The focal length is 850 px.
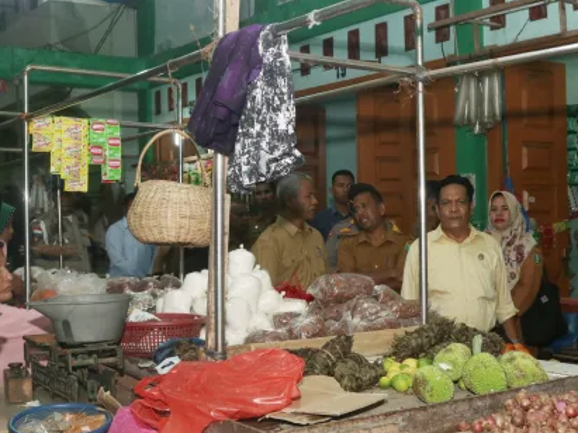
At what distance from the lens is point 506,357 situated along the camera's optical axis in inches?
133

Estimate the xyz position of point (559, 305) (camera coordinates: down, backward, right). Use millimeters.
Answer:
(685, -6337, 2075)

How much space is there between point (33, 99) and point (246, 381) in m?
10.8

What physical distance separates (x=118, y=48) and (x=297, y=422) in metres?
10.8

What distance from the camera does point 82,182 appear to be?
606 cm

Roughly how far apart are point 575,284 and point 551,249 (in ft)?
2.34

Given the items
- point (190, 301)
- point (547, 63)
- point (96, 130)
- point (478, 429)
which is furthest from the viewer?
point (547, 63)

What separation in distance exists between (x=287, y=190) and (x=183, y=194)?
2232 mm

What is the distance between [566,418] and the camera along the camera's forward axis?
2.83m

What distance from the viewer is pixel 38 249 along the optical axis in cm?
875

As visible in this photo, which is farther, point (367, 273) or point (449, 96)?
point (449, 96)

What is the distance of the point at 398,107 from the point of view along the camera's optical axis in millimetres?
8919

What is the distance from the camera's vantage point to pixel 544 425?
2.76 metres

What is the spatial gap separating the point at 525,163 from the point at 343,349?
14.7ft

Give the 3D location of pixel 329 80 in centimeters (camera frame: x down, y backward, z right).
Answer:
(-149, -940, 45)

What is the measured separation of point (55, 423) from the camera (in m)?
2.96

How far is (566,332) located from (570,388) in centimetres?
328

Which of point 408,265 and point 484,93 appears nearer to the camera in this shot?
point 408,265

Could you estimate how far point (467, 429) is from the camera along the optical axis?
115 inches

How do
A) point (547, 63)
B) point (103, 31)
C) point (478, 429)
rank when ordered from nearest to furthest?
point (478, 429)
point (547, 63)
point (103, 31)

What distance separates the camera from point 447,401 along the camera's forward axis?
294 cm

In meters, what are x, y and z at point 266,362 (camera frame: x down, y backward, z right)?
(0.50, -2.93, -0.08)

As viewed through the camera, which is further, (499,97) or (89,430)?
(499,97)
